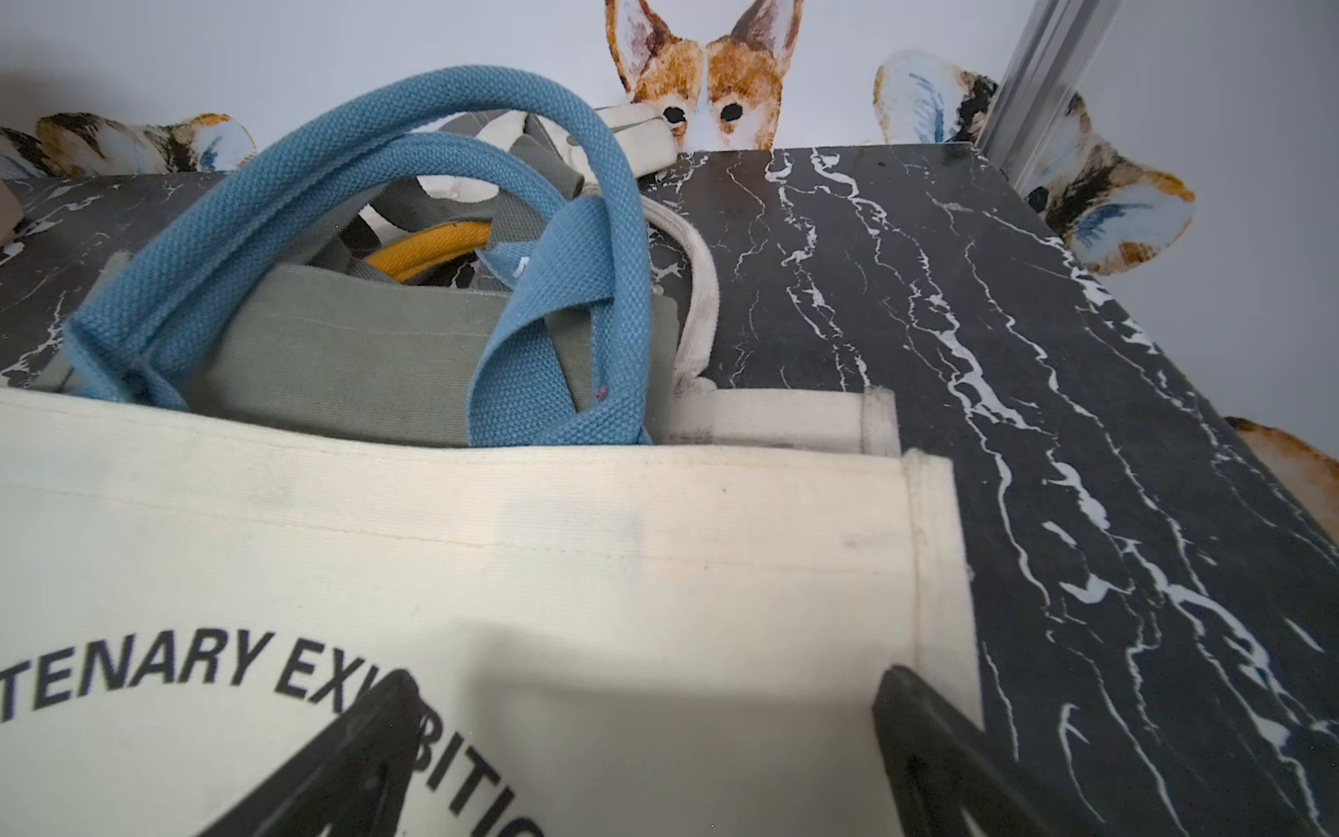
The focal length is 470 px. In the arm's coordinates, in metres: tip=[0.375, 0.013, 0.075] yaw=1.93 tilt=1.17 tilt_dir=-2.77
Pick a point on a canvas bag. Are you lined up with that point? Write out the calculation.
Canvas bag: pixel (579, 566)
Going straight down, the gripper lands at: (655, 705)
Offset right in the image ~ -0.019 m
Offset up in the image ~ 0.026 m
Image right, in the arm's axes = (cos(yaw), sin(yaw)) = (cos(1.93), sin(1.93)) = (-0.352, 0.936)
Image up, in the arm's axes = (-sin(yaw), cos(yaw)) = (-0.936, -0.352)
Move = offset right * image right + offset up * image up = -0.019 * (-0.352, 0.936) + 0.026 * (-0.936, -0.352) = (-0.018, -0.027) m
New position = tip + move = (0.375, 0.013) + (-0.018, -0.027) = (0.357, -0.014) m
Length of the move = sqrt((-0.018)**2 + (-0.027)**2) = 0.032 m
Lined up (within 0.02 m)? 0.032 >= 0.02, so no
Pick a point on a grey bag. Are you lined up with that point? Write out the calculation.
Grey bag: pixel (377, 354)
Going straight down, the gripper lands at: (655, 705)
Offset right in the image ~ -0.091 m
Offset up in the image ~ 0.092 m
Image right, in the arm's axes = (cos(yaw), sin(yaw)) = (cos(1.93), sin(1.93)) = (-0.352, 0.936)
Image up, in the arm's axes = (-sin(yaw), cos(yaw)) = (-0.936, -0.352)
Move = offset right * image right + offset up * image up = -0.091 * (-0.352, 0.936) + 0.092 * (-0.936, -0.352) = (-0.054, -0.118) m
New position = tip + move = (0.375, 0.013) + (-0.054, -0.118) = (0.321, -0.105) m
Length of the move = sqrt((-0.054)**2 + (-0.118)**2) = 0.130 m
Lined up (within 0.02 m)? 0.130 >= 0.02, so no
